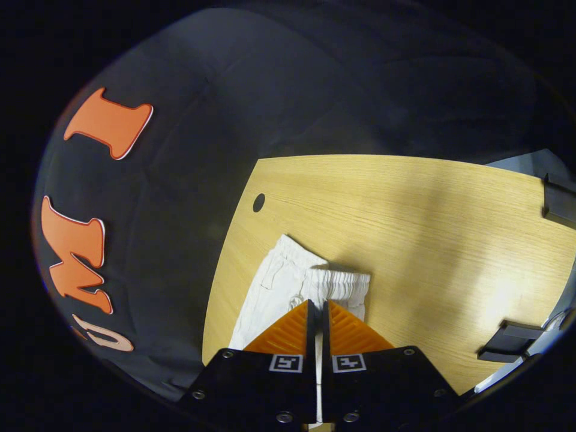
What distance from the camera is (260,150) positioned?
1.832 feet

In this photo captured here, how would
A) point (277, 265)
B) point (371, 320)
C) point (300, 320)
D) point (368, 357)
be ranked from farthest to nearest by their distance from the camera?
point (277, 265), point (371, 320), point (300, 320), point (368, 357)

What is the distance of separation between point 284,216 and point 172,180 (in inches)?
11.50

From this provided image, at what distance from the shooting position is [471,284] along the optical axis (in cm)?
10.4

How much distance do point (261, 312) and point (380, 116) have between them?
0.702 metres

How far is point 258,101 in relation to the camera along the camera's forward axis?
460 millimetres

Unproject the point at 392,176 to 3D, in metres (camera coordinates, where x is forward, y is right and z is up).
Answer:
(0.212, 0.131, 0.058)

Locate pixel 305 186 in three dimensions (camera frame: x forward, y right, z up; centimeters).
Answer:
(34.5, 3.2, 6.1)

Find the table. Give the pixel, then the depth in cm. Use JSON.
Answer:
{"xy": [426, 222], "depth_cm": 16.4}

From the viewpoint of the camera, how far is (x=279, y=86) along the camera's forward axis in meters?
0.434

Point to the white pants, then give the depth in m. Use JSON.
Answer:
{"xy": [275, 285], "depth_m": 0.319}

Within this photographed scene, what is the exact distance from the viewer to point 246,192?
21.67 inches

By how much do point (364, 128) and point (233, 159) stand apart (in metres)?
0.424

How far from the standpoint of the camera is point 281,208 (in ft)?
1.262

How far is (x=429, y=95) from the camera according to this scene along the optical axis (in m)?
0.361

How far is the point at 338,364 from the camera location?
0.055m

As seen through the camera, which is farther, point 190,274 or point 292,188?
point 190,274

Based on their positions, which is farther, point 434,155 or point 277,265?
point 434,155

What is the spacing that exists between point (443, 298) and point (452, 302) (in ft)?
0.040

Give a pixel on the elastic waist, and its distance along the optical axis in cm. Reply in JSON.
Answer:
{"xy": [339, 282], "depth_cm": 14.8}
